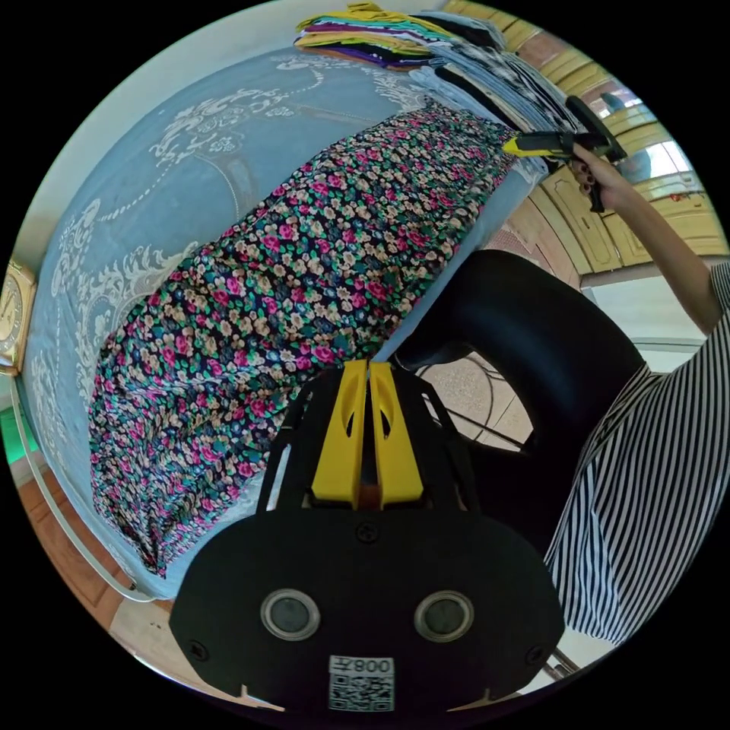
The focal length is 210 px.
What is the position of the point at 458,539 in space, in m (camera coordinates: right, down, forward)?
(0.024, 0.045, 0.044)

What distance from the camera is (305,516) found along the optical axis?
0.165ft

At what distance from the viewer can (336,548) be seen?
43mm

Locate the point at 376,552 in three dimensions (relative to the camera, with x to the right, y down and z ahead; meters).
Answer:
(0.002, 0.045, 0.042)

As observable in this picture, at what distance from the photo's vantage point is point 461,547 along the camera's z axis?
1.65 inches

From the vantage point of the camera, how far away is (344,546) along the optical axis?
0.144ft

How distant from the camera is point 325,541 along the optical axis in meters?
0.045

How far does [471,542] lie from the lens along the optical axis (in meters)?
0.043

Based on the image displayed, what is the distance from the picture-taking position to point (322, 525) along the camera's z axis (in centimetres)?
4.8

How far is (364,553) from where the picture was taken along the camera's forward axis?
0.138ft

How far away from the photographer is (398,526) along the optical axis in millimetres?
48
